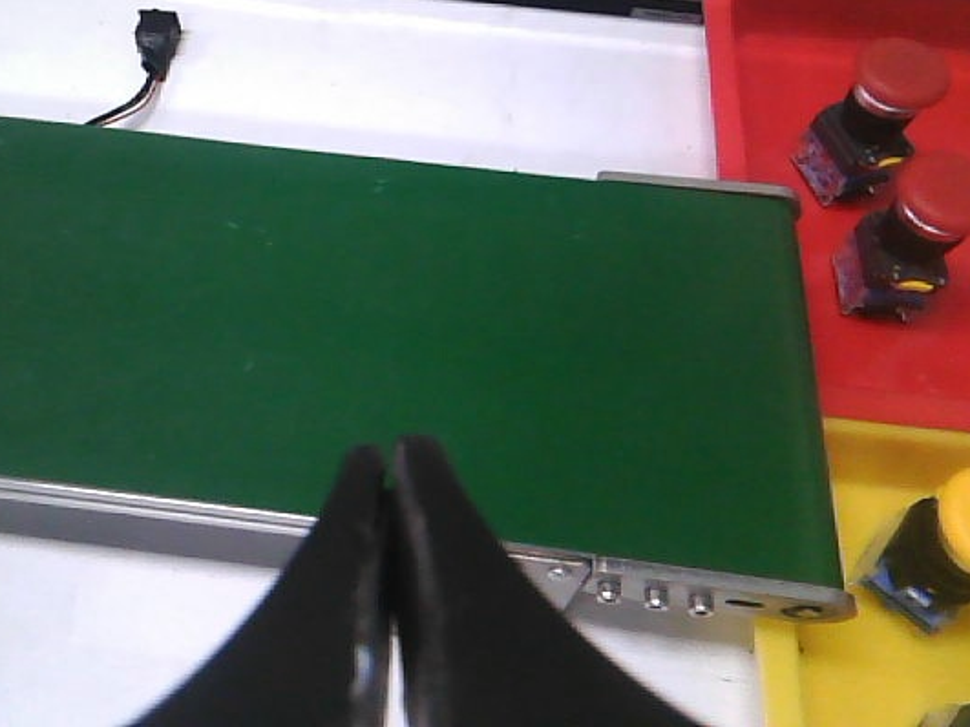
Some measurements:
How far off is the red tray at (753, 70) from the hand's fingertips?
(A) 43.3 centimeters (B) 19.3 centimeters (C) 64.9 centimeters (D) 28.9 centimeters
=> A
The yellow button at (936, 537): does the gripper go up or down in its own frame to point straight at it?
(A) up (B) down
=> B
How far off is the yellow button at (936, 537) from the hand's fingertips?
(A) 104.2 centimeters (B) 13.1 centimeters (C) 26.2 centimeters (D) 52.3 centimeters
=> C
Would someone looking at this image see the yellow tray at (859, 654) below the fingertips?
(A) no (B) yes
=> B
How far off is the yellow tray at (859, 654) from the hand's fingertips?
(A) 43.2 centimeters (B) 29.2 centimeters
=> B
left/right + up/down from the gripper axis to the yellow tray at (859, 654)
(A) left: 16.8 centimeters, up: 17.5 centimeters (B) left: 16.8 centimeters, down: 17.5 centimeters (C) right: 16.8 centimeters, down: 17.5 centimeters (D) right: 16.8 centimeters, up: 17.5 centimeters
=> C
